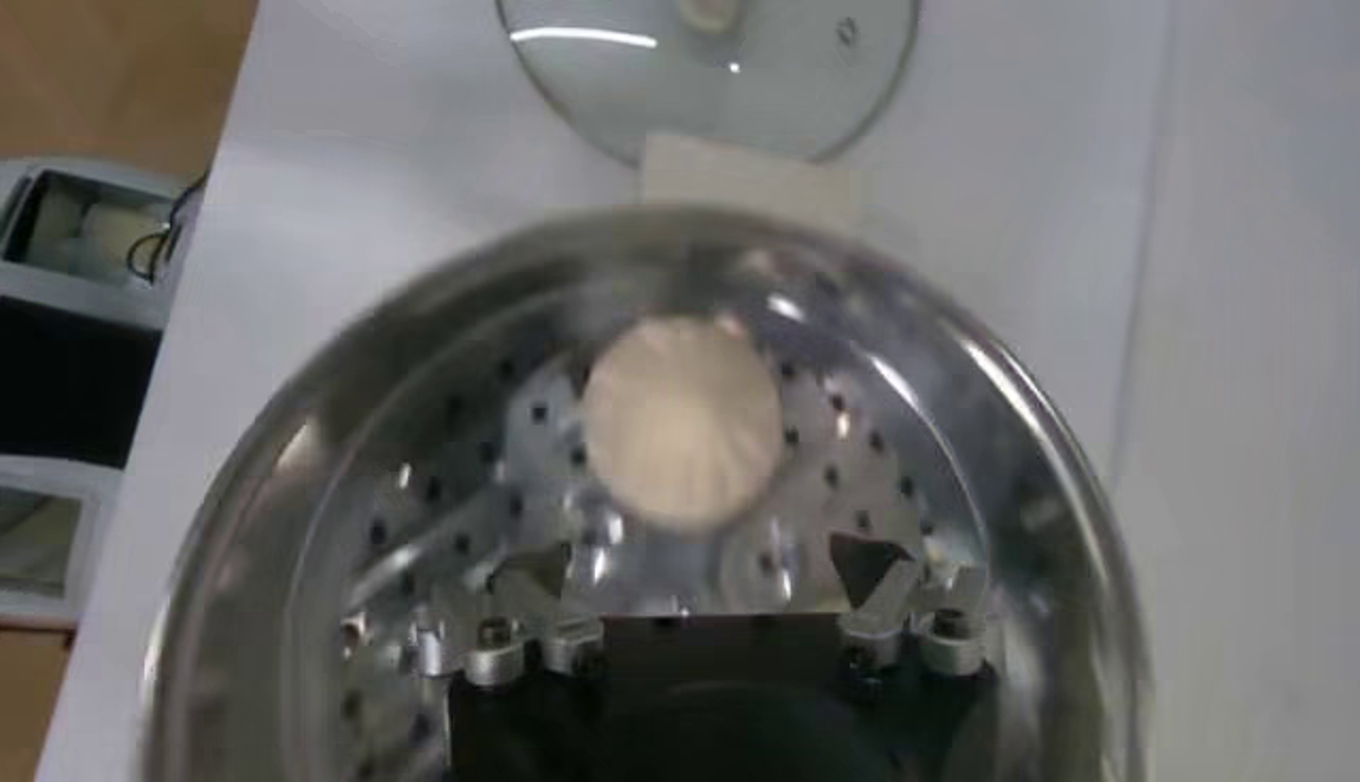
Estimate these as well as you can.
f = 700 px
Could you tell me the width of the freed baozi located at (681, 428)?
0.071 meters

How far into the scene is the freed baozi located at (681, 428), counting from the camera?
0.236 meters

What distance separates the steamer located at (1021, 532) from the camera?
0.245 meters

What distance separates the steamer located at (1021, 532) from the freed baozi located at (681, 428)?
0.126 meters

